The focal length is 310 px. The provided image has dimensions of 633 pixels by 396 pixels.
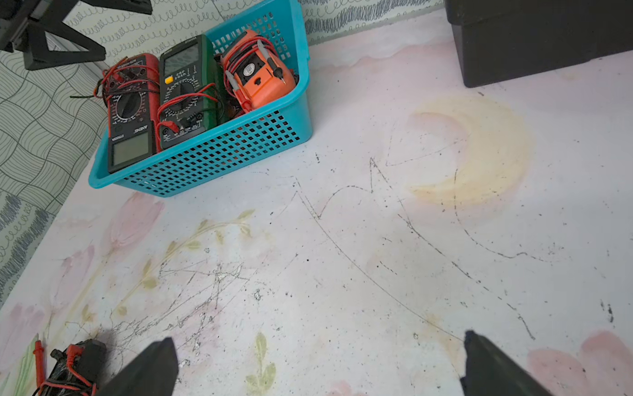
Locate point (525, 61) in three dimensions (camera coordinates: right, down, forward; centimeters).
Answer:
(23.9, -14.6, 34.6)

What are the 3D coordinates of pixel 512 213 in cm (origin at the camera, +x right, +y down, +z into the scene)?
(19.1, 1.3, 30.3)

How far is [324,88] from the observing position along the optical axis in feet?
1.647

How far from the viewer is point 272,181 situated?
447mm

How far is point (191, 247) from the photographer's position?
0.446 metres

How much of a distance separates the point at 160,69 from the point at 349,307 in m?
0.425

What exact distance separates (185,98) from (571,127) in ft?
1.520

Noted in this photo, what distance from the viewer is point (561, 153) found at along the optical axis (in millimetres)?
312

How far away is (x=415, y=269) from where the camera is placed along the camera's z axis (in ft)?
1.033

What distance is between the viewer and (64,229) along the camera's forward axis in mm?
599

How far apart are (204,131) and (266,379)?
0.923 ft

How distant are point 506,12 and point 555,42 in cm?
8.3

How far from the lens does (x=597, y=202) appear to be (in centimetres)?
28.0

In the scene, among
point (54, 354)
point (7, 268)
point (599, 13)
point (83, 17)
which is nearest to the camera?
point (599, 13)

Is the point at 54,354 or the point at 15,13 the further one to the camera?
the point at 54,354

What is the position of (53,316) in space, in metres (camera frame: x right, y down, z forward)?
(-0.415, 0.173, 0.490)

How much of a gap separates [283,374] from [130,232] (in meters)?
0.360

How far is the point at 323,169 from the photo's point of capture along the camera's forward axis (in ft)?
1.382

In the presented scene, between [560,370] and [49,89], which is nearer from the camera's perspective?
[560,370]

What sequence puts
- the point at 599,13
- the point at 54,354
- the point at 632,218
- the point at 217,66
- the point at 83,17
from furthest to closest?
the point at 83,17 → the point at 217,66 → the point at 54,354 → the point at 599,13 → the point at 632,218

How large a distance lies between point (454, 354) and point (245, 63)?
0.425 m

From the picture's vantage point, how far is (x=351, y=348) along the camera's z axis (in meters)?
0.304

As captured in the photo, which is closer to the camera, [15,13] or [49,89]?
[15,13]
